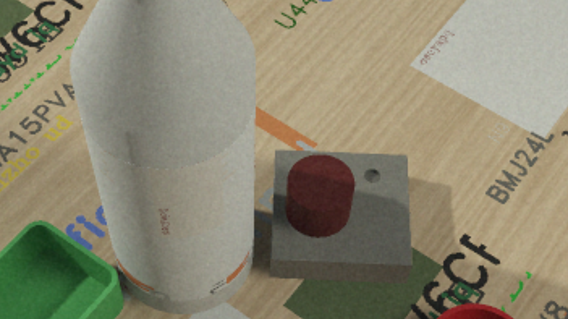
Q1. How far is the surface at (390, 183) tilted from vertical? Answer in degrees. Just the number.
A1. 90

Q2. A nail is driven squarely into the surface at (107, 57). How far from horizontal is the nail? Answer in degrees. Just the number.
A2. 27

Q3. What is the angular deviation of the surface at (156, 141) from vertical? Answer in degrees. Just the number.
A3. 1

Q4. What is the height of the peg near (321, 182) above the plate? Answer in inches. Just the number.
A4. 1

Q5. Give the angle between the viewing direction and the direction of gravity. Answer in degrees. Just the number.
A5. 34

